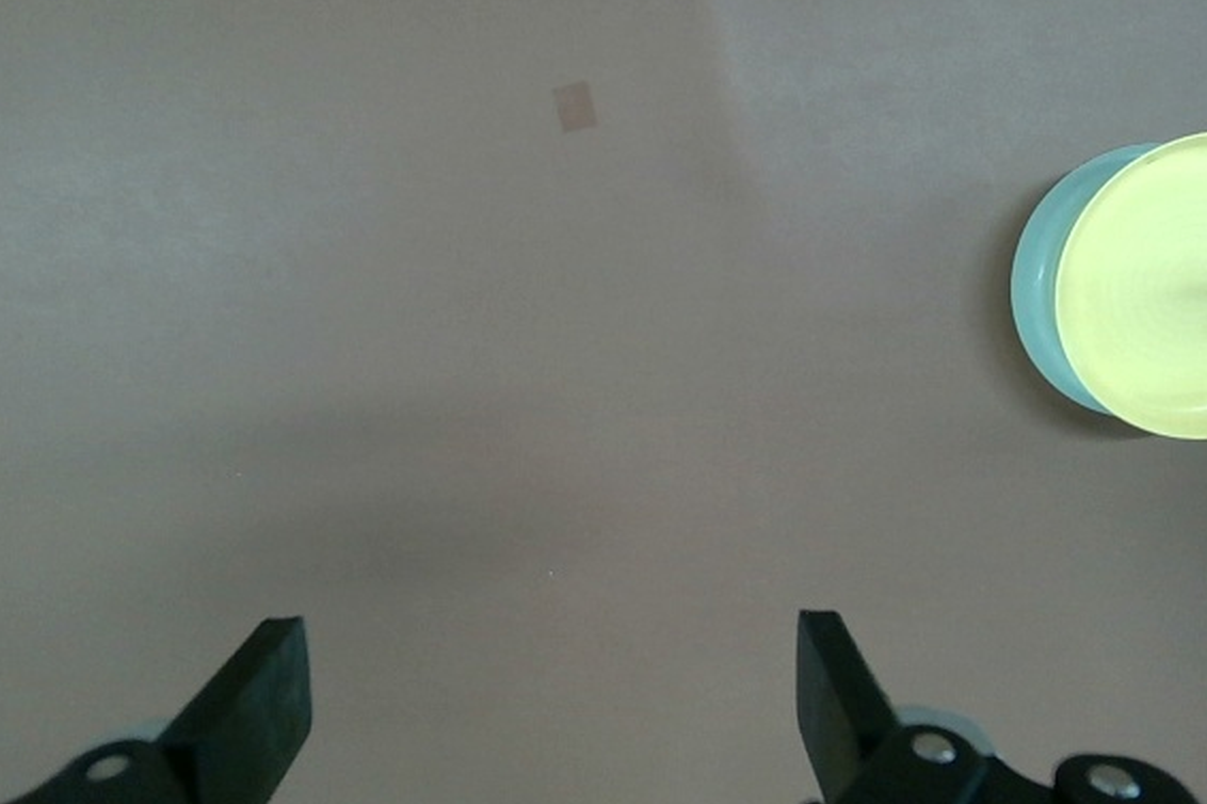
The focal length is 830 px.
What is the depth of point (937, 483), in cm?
55.8
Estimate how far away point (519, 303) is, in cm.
55.6
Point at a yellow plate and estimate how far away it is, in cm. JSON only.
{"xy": [1171, 259], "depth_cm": 53.0}
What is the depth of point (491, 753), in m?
0.588
